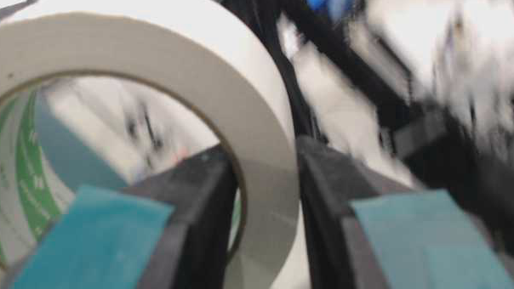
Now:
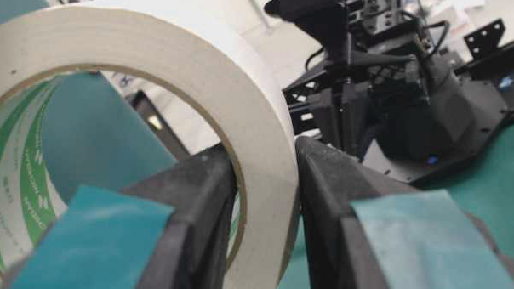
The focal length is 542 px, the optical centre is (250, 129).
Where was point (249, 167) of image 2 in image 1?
moved
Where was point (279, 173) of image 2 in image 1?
moved
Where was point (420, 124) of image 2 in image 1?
[477, 199]
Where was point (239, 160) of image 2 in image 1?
moved
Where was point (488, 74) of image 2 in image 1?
out of view
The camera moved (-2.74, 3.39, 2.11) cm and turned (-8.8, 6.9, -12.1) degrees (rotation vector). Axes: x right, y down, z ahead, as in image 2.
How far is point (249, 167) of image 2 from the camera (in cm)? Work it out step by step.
Match in image 1: it moved, so can't triangulate
Depth by eye ≈ 13.1 cm
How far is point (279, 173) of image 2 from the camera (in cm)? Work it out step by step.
Match in image 1: it moved, so can't triangulate
Depth by eye ≈ 13.3 cm
